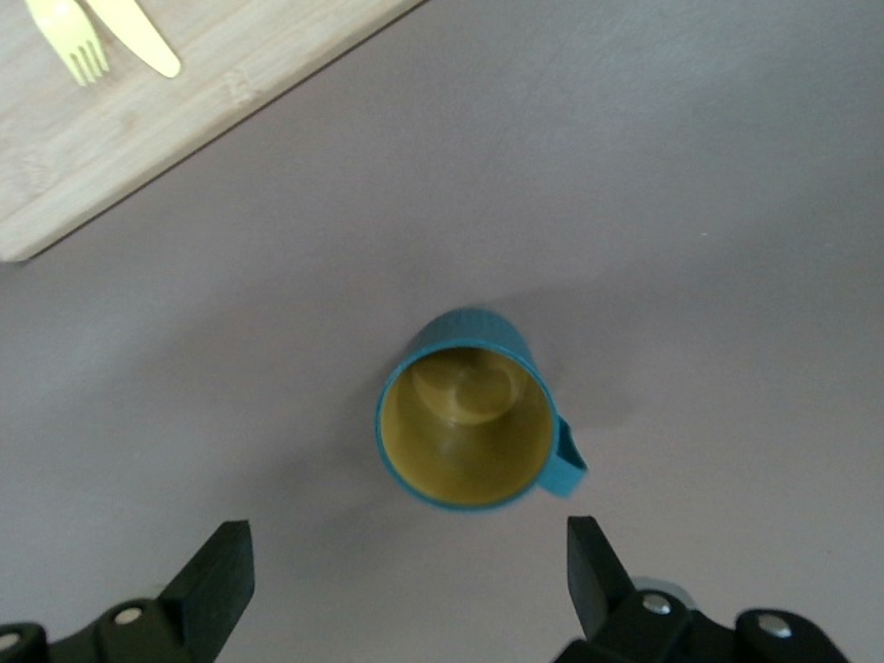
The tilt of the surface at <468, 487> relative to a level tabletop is 86°.
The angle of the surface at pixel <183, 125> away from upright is 83°.
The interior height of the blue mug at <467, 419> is 9.7 cm.
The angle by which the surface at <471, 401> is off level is 3°.
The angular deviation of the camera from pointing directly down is 13°.
